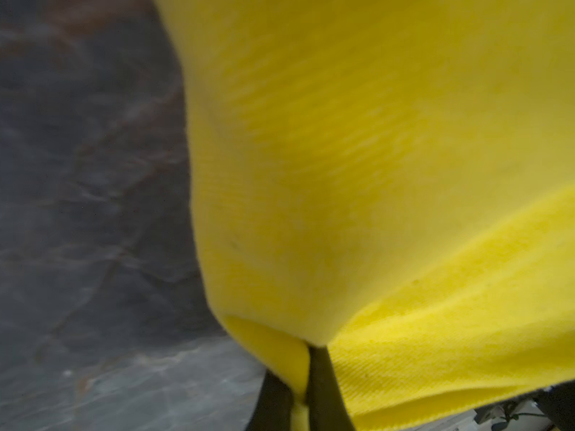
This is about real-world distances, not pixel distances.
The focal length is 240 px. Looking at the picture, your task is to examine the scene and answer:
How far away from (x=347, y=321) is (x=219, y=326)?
0.05 meters

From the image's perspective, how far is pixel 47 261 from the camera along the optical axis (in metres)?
0.06

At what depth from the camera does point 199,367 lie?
0.329 ft

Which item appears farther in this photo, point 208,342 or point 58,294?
point 208,342

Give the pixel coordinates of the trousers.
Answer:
(392, 148)

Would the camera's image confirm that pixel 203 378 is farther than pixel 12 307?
Yes

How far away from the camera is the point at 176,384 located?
0.10 m

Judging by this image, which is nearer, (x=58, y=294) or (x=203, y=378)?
(x=58, y=294)

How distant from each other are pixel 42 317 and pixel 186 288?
0.125ft

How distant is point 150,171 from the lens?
61 millimetres

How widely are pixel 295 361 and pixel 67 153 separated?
0.08 m

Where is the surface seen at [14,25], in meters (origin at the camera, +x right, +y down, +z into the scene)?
(-0.048, -0.032, 0.043)

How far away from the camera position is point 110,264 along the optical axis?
2.72 inches

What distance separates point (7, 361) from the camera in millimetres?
73

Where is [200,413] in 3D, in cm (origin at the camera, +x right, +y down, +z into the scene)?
(-4.1, 8.7, 11.5)

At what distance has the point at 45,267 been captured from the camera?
0.211ft

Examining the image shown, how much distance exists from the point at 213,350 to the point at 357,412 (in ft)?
0.23

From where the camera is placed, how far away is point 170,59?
5.2 cm
